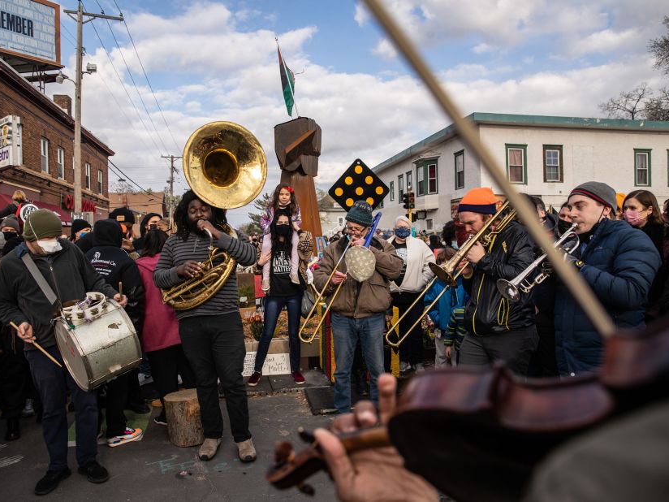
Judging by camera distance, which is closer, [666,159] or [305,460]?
[305,460]

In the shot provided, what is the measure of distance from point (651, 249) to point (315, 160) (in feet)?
17.8

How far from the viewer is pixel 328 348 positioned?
5.98 metres

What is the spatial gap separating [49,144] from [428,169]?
757 inches

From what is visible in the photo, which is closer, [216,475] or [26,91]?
[216,475]

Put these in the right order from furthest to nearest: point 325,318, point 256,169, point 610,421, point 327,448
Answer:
point 325,318 > point 256,169 > point 327,448 > point 610,421

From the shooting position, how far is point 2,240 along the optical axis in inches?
258

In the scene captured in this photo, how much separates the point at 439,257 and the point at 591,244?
2366 millimetres

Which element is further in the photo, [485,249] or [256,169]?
[256,169]

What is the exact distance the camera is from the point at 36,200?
66.3 ft

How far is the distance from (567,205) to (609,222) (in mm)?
956

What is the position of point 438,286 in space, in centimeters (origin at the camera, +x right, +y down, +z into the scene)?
(126, 43, 597)

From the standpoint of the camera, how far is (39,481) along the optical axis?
12.0ft

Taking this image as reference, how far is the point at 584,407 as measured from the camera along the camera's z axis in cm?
71

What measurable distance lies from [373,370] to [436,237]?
4.67 m

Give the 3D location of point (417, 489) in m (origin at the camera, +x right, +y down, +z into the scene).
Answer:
(0.22, 0.62, 1.28)

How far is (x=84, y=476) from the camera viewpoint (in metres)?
3.82

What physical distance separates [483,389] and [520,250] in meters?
2.82

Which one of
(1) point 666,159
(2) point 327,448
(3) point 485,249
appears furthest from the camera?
(1) point 666,159

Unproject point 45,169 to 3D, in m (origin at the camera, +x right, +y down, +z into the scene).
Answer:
(-13.20, -3.73, 21.87)

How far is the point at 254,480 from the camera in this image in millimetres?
3745

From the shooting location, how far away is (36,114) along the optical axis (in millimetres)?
20599

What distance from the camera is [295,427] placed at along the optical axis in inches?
188
